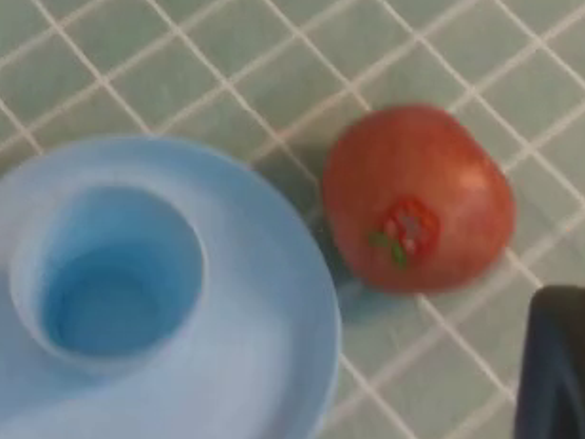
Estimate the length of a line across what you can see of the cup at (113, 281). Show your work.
Physical size ~ 7.8 cm
Edges: (48, 216), (171, 340)
Size in pixels = sqrt((171 - 48)**2 + (340 - 216)**2) = 175 px
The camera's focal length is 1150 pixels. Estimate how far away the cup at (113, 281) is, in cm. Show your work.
Distance from the camera = focal length * physical size / size in pixels = 1150 * 7.8 / 175 = 51.3 cm
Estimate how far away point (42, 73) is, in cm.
61.6
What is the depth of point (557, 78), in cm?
61.7
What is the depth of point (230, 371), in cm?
52.8
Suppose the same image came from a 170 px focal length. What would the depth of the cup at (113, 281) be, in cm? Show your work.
Distance from the camera = focal length * physical size / size in pixels = 170 * 7.8 / 175 = 7.6 cm
